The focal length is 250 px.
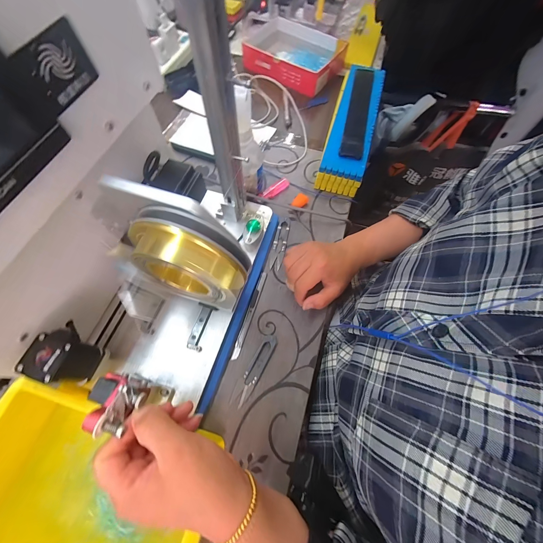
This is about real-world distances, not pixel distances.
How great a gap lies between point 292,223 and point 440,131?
1.949ft

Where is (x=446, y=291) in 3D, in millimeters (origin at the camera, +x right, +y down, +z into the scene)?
(154, 17, 218)

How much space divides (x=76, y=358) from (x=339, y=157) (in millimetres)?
492

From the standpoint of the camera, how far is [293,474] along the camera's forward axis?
265mm

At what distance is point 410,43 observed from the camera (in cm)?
66.1

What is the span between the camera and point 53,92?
0.19 meters

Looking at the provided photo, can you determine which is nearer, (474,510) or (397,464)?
(474,510)

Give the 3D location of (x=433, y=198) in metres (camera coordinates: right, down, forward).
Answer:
(0.246, -0.111, 0.375)

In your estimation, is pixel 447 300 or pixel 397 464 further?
pixel 447 300

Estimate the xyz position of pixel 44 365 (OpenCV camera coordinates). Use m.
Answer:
(-0.225, 0.094, 0.245)

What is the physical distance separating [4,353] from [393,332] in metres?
0.38

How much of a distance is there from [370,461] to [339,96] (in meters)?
0.64

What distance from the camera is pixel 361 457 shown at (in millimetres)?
202

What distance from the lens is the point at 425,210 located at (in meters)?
0.37

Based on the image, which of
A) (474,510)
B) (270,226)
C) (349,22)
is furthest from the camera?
(349,22)

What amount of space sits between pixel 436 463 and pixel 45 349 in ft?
1.14

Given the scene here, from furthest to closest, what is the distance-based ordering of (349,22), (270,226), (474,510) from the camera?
(349,22) → (270,226) → (474,510)

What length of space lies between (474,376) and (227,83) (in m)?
0.34

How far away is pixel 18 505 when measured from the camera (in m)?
0.28

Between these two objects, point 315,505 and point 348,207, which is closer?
point 315,505

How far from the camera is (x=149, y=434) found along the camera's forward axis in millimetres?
190

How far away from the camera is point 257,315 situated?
385mm

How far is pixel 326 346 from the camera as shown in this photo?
1.259 feet
